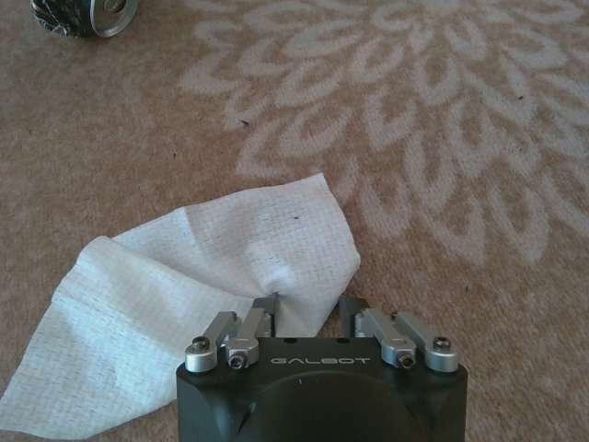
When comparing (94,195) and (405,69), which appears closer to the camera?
(94,195)

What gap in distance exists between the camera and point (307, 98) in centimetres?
28.3

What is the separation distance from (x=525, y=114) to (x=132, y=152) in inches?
11.67

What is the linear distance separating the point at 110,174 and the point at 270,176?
0.120m

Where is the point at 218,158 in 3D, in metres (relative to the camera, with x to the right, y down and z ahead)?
(-0.052, -0.048, 0.267)

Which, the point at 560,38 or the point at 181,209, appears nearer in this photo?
the point at 181,209

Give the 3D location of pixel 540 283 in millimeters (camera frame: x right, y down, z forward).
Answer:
(155, 37, 220)

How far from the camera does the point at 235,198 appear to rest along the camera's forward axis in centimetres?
24.3

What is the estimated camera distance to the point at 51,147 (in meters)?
0.280

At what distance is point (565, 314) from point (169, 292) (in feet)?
0.772

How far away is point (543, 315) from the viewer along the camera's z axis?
0.699ft

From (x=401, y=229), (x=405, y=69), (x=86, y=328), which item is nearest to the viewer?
(x=86, y=328)

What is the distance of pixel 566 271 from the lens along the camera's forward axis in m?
0.222

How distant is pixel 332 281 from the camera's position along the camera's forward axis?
0.706ft

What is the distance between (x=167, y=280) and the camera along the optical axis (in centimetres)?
21.3

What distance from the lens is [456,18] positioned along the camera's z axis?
0.996 ft

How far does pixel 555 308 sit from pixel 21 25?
485 millimetres
